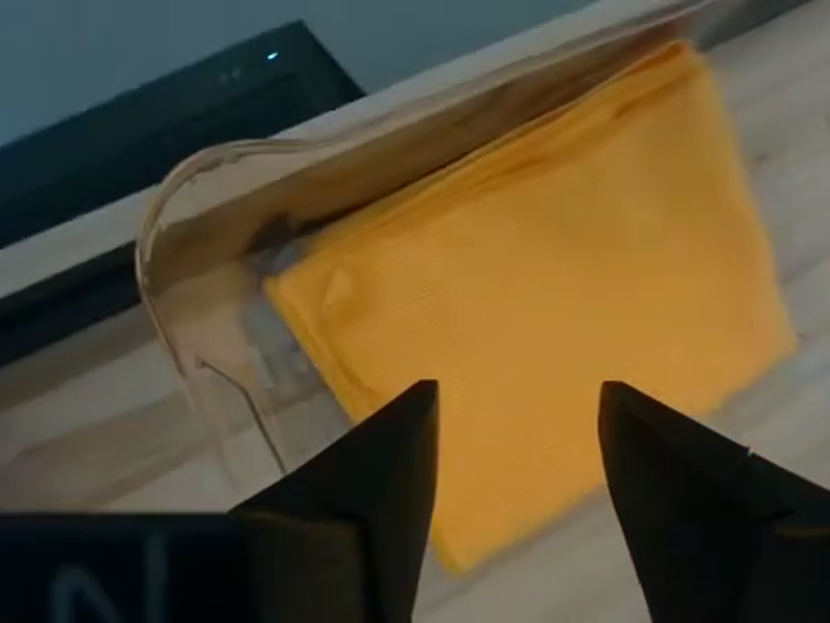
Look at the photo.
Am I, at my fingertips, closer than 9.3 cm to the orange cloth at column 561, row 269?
no
